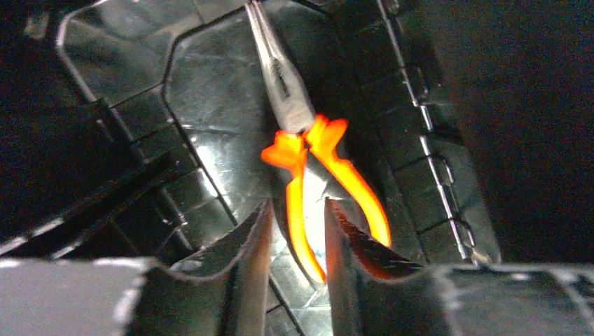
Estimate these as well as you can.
What's the z-distance of the box seen at 210,92 from the camera (meters)? Round it. Answer in JSON. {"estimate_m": 0.17}
What depth would a depth sensor at the camera report for the point at 16,32 (meters)? Round it. Answer in JSON. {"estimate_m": 0.15}
The point at 403,97 is how far from the camera (meters)? Round it. Answer in JSON. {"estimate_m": 0.18}
The point at 104,248 or the point at 235,173: which one is nearer the camera? Answer in JSON. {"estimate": "point at 104,248"}
Can you tell if the point at 316,232 is more than 0.47 meters away from the camera? Answer in JSON. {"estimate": false}
At what distance from the camera does the point at 208,190 appear (meters)? Round it. Answer in JSON. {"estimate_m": 0.18}
From where this photo was taken, how far away is the point at 265,124 (meters)? Round it. Answer in JSON. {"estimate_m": 0.18}
